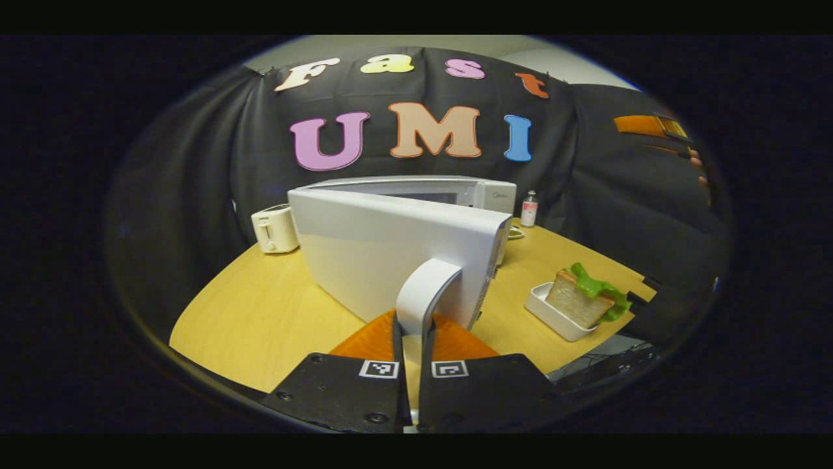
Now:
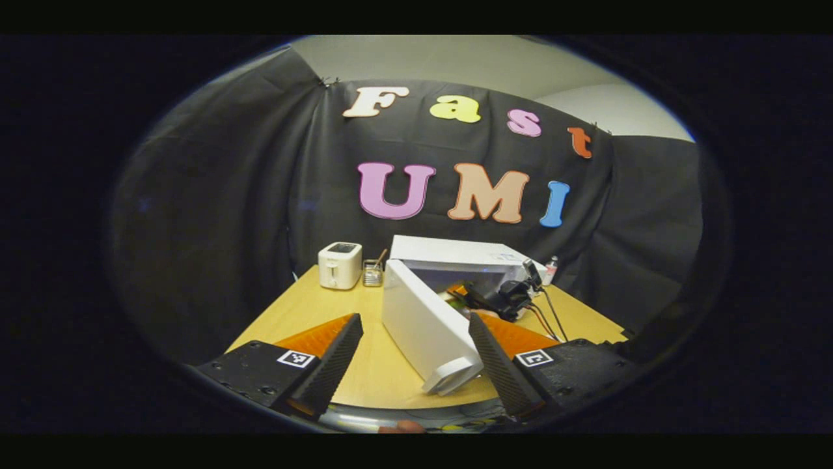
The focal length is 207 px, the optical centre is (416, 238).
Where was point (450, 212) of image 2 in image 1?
[393, 151]
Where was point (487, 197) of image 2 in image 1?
[433, 132]
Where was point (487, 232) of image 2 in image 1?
[444, 169]
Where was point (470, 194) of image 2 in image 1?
[412, 130]
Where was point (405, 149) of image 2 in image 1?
[336, 103]
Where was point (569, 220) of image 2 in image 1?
[540, 155]
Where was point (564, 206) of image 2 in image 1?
[529, 140]
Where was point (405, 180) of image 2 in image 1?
[338, 129]
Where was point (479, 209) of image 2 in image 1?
[427, 144]
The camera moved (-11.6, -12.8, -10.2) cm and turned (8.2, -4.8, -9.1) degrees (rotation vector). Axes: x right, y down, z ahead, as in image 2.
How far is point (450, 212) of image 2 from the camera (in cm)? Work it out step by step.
In image 1: (393, 151)
Lens distortion: too large to triangulate
Depth ≈ 85.6 cm
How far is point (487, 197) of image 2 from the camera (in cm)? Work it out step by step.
In image 1: (433, 132)
Lens distortion: too large to triangulate
Depth ≈ 84.7 cm
